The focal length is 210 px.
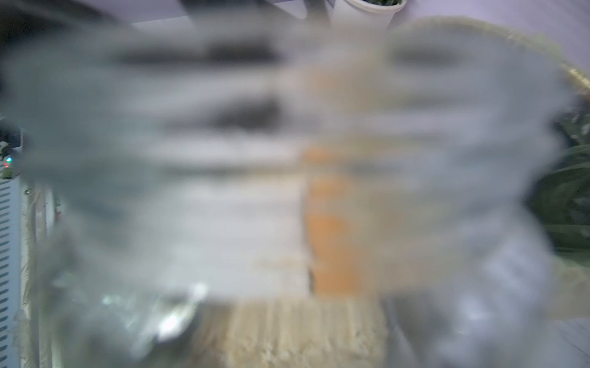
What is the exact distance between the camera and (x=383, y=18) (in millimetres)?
451

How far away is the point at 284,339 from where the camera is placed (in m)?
0.15

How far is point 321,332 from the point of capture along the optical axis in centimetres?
16.5

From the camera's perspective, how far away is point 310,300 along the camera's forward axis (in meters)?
0.24

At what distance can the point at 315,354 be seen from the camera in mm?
59

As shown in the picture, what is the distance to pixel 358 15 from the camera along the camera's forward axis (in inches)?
17.74
